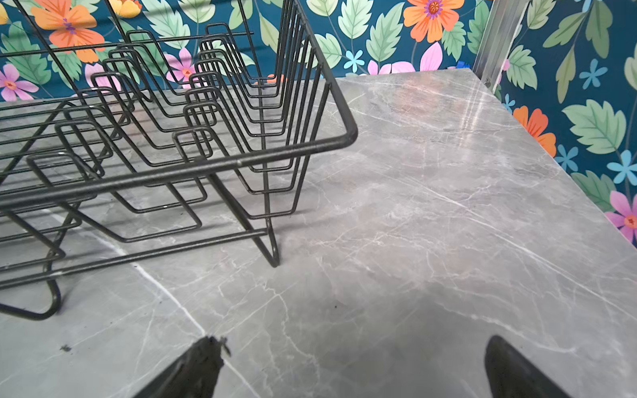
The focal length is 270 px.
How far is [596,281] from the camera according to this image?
17.2 centimetres

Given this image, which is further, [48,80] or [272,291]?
[48,80]

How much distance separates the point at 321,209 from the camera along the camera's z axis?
0.791ft

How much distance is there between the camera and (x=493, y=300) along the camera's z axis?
0.174m

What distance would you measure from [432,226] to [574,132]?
241 millimetres

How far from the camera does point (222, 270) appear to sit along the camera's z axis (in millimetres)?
213

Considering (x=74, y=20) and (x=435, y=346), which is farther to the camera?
(x=74, y=20)

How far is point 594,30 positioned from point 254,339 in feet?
1.398

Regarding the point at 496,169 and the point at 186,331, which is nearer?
the point at 186,331

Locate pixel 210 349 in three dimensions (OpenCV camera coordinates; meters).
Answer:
(-0.035, 0.047, 0.094)

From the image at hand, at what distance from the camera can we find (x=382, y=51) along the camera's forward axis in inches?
16.21

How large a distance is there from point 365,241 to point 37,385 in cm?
21.5

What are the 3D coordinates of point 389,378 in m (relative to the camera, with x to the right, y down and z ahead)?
(0.042, 0.098, 0.154)

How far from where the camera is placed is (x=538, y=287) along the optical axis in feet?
0.574

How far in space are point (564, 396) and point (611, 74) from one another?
0.342 metres

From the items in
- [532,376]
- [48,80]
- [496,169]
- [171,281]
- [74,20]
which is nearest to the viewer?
[532,376]

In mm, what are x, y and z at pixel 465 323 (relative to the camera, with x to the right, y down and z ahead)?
(97, 76, 167)

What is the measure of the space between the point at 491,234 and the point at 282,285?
169 millimetres

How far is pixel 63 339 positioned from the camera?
0.193 metres

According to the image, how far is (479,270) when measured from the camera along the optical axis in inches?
7.42

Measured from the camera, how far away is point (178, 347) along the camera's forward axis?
0.592 feet

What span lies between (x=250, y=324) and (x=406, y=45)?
0.416 metres

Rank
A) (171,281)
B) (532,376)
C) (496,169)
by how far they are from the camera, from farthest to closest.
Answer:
(496,169) → (171,281) → (532,376)
